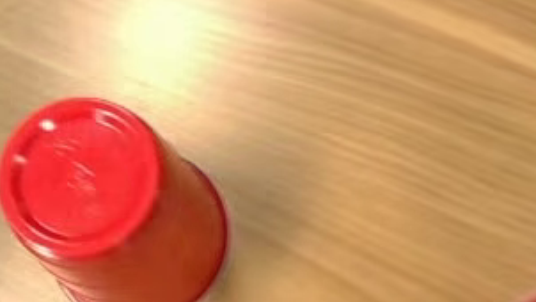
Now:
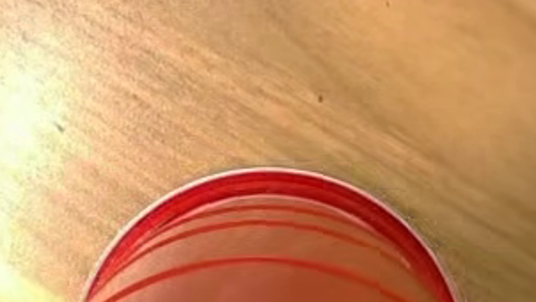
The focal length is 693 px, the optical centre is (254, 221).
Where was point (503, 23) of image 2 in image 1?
[302, 268]
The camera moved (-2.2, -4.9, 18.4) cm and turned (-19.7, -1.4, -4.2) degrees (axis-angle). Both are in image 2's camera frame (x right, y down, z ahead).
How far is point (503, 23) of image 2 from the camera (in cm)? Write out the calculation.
Same point in image 1: (302, 268)
Lens distortion: small
With the camera's turn undone = (302, 268) rotated by (19.7, 1.4, 4.2) degrees = (327, 29)
Shift in x = 327 - 503 = -176 px
Pixels from centre = 327 - 254 = 73 px
Depth = (focal length · move right - pixels from centre · move ahead) / shift = (693 · (-2.2) - 73 · 18.4) / (-176) = (-1524.6 - 1343.2) / (-176) = -2867.8 / (-176) = 16.3 cm
